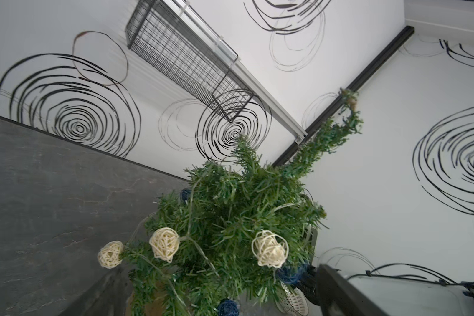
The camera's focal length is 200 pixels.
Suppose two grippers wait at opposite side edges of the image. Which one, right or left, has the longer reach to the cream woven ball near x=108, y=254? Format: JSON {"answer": "right"}
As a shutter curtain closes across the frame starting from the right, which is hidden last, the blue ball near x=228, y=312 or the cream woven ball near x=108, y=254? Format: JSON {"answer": "the cream woven ball"}
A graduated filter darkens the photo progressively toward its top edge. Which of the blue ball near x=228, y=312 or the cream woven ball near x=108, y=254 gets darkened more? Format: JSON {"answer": "the cream woven ball"}
